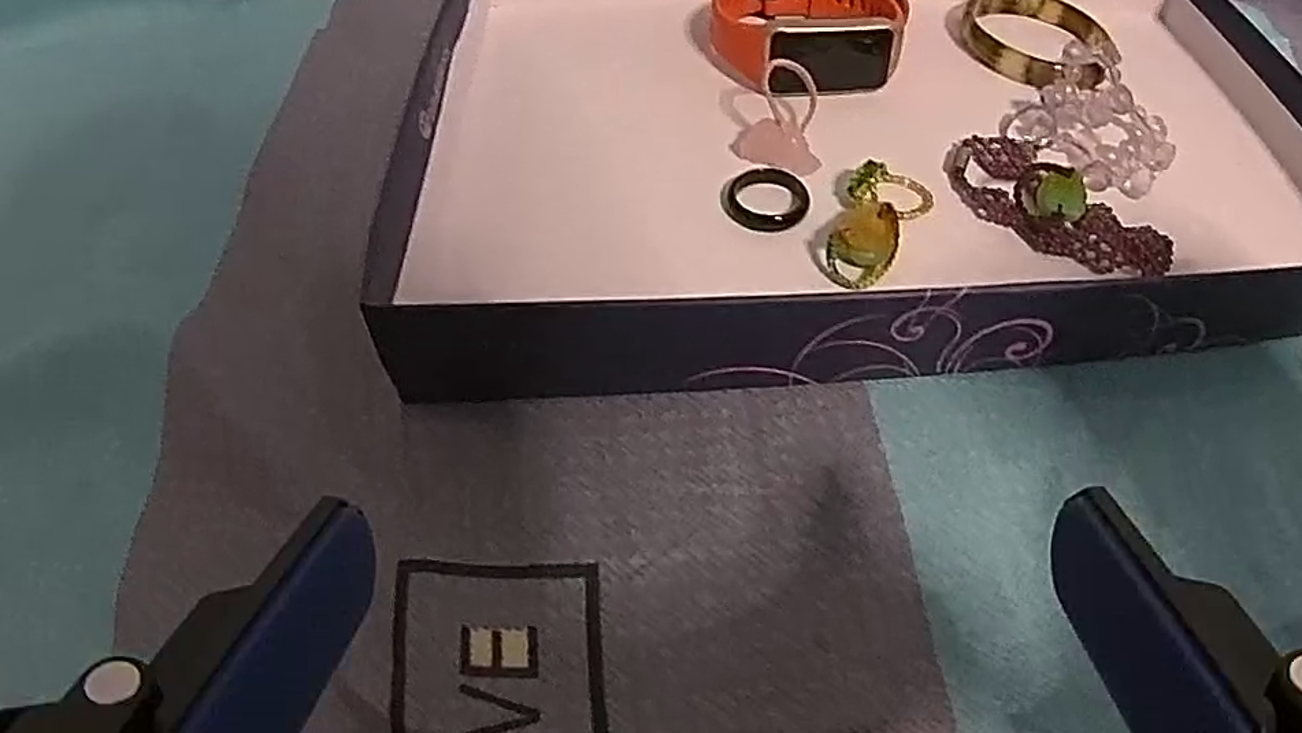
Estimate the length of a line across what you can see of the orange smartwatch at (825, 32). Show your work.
Real span ~ 6.4 cm
Opposite edges: (705, 32), (905, 32)
Span in pixels = 905 - 705 = 200 px
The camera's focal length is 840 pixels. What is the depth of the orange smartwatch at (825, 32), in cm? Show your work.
Depth = focal length * real span / span in pixels = 840 * 6.4 / 200 = 26.9 cm
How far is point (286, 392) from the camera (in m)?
0.18
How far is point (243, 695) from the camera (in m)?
0.07
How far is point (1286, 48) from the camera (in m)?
0.32
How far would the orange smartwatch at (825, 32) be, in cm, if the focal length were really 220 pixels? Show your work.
Depth = focal length * real span / span in pixels = 220 * 6.4 / 200 = 7.0 cm
